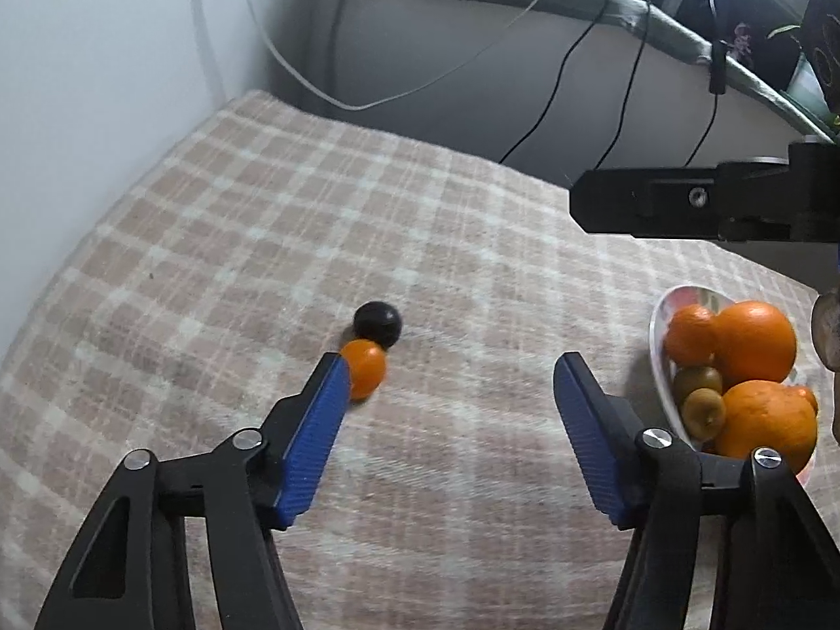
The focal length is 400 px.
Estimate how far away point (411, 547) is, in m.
0.133
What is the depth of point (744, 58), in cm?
88.7
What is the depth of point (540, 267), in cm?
28.3
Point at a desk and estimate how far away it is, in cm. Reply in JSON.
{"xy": [199, 224], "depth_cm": 21.9}
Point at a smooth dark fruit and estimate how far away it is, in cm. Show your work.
Pixel: (377, 323)
Edges: (354, 313), (401, 332)
Apparent size = √((401 − 354)² + (332 − 313)²) = 51 px
Actual size ≈ 2.5 cm
Depth = focal length × actual size / apparent size = 400 × 2.5 / 51 = 19.6 cm
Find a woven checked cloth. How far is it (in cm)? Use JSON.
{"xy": [211, 279], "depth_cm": 19.6}
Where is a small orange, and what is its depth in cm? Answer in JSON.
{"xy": [365, 368], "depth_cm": 17.3}
